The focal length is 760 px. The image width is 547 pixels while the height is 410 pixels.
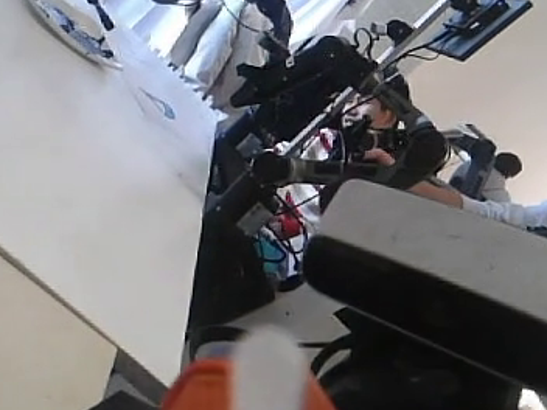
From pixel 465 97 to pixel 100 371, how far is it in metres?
5.45

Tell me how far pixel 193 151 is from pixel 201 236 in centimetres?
36.7

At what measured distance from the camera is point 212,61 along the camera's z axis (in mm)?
2933

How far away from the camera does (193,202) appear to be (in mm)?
1426

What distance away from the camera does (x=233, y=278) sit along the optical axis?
4.819 feet

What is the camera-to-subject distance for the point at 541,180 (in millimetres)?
5976

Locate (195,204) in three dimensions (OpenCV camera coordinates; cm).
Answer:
(-14.7, -0.2, 142.7)

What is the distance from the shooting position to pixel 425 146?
134.1 cm

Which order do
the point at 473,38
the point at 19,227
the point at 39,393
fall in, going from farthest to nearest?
the point at 473,38 → the point at 19,227 → the point at 39,393

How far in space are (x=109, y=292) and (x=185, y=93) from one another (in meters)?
1.38

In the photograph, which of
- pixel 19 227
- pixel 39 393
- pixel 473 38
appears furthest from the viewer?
pixel 473 38

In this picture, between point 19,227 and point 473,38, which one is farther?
point 473,38

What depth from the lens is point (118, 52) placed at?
75.17 inches

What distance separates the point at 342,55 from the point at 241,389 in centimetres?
145.3

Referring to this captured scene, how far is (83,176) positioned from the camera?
108.9 centimetres

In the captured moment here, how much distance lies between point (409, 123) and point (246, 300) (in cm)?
45.9

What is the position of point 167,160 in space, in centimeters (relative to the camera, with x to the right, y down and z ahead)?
(-21.2, -8.8, 150.8)

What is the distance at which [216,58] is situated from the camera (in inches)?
115.43

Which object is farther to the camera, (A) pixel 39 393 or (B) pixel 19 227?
(B) pixel 19 227

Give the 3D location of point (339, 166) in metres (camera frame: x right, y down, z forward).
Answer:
(0.125, -0.072, 1.452)

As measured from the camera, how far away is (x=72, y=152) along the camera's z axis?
3.686 ft

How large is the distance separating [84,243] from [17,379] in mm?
306
